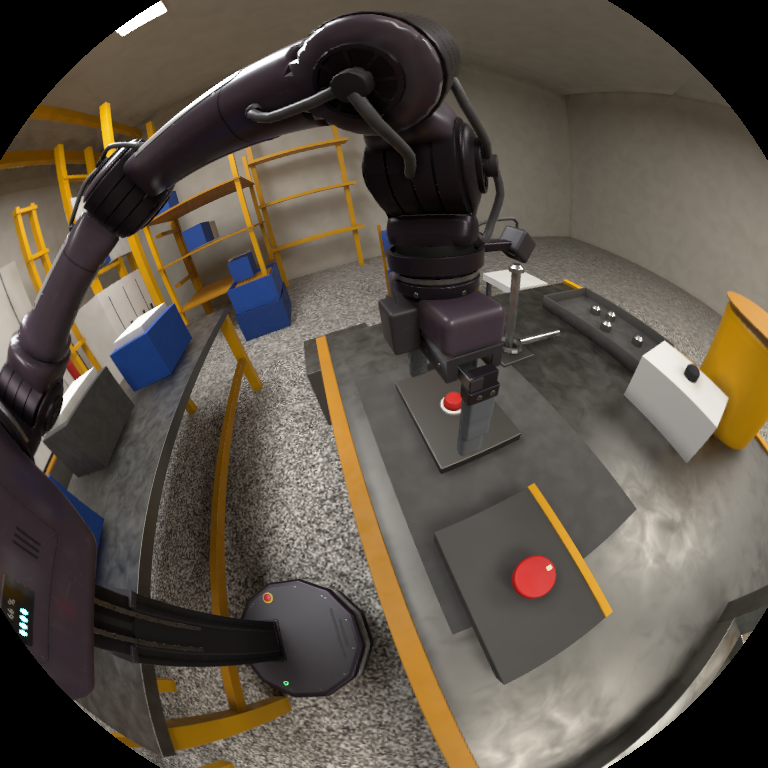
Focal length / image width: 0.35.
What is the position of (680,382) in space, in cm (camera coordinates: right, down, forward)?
(66.6, -0.3, 33.3)

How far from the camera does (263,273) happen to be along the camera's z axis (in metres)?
2.86

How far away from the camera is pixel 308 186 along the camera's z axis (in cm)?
367.1

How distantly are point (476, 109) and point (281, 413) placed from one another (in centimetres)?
656.5

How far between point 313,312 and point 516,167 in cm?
570.9

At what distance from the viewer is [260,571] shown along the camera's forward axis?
1.04m

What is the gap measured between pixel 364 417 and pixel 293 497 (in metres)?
1.07

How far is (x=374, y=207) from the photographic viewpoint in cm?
424.9

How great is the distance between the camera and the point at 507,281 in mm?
1867

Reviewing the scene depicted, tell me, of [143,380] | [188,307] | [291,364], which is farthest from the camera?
[188,307]

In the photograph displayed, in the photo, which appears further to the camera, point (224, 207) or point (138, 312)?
point (224, 207)

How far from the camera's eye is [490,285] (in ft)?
6.80

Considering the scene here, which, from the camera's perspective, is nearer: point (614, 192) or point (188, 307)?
point (188, 307)

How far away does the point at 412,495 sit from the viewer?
1.450 feet

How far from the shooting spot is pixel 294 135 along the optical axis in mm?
2972

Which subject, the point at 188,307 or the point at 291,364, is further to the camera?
the point at 188,307

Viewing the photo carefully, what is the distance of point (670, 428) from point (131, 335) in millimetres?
2041

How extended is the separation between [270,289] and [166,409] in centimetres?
219.0

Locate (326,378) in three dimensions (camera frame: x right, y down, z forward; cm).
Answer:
(-15.4, -1.5, 70.7)

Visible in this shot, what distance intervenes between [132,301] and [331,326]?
2602 mm

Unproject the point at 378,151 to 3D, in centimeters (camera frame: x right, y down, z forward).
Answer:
(-0.3, -13.1, 11.1)

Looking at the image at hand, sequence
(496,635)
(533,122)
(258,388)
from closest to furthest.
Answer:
1. (496,635)
2. (258,388)
3. (533,122)

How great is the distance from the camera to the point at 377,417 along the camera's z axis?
59.4cm
